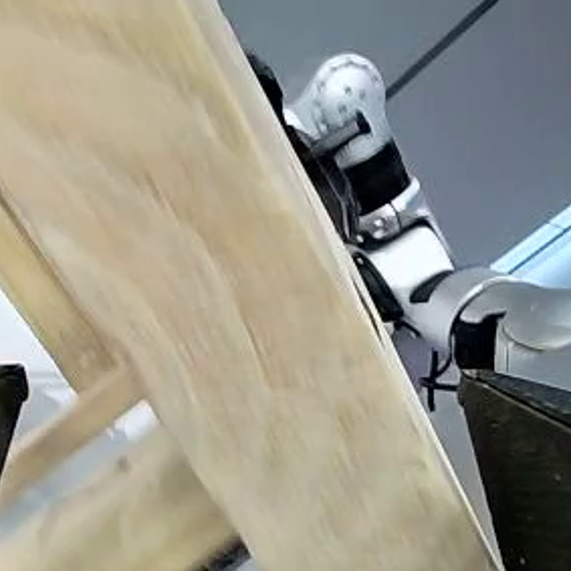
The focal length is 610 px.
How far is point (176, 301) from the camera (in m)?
0.081
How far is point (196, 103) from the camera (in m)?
0.074
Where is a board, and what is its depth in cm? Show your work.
Pixel: (154, 251)
Endpoints: (67, 282), (285, 140)
Size in pixels = √((285 - 67)² + (282 - 140)²) = 260 px
Physical size ≈ 3.4 cm
Distance from the camera = focal length × physical size / size in pixels = 610 × 3.4 / 260 = 8.0 cm
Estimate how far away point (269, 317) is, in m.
0.081
